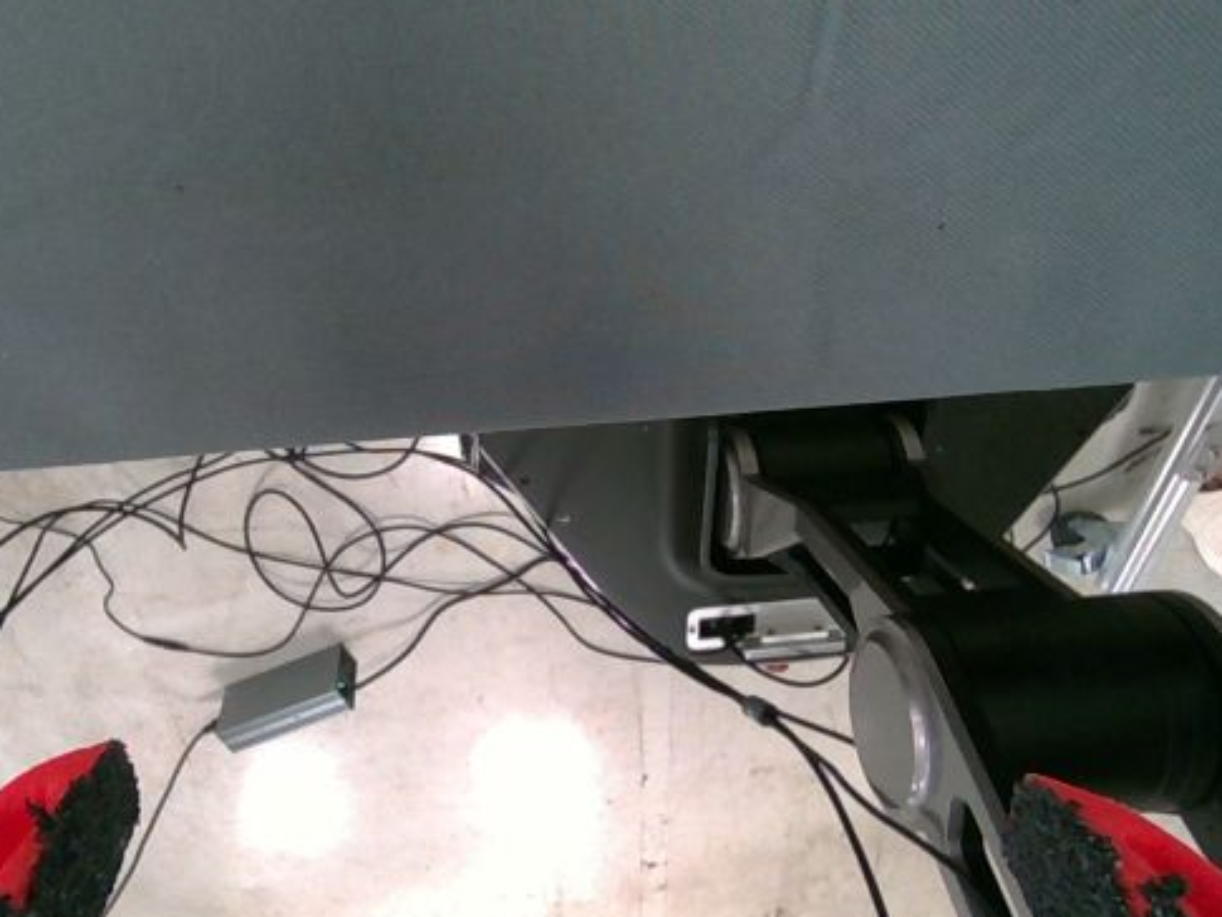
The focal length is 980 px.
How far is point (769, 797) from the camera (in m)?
1.704
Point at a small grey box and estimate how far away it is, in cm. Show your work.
Location: (288, 696)
Edge pixels: (214, 726), (355, 670)
Size in pixels = sqrt((355 - 214)^2 + (726 - 670)^2) = 152 px
Real size ≈ 22.3 cm
Depth = focal length * real size / size in pixels = 980 * 22.3 / 152 = 143.8 cm
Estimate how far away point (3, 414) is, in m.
0.219
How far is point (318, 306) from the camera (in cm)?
20.8
